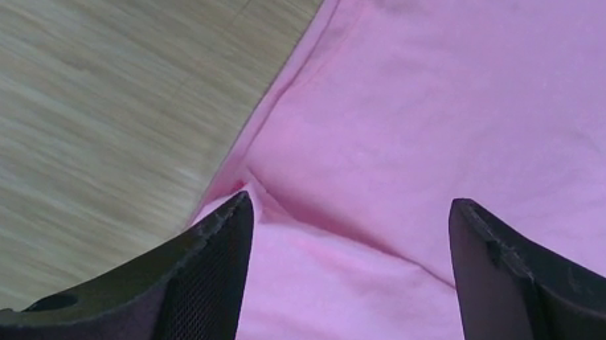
Operator: How far do I need to slide sideways to line up with the cloth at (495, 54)?
Robot: I'd say 8.6 centimeters to the right.
Operator: Tool tip moves 10 centimeters along its heading. Still short of the cloth afterwards? Return a boolean.
Robot: True
